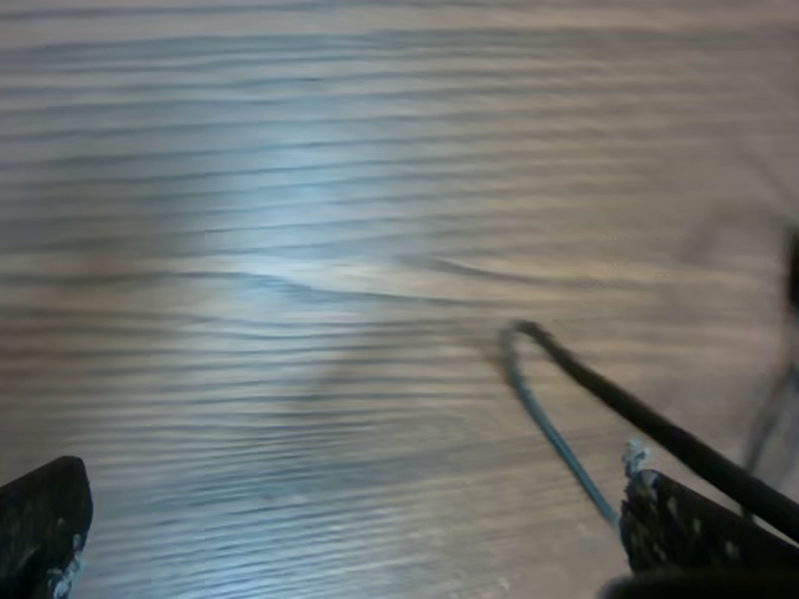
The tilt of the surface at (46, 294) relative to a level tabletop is 0°.
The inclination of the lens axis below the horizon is 67°.
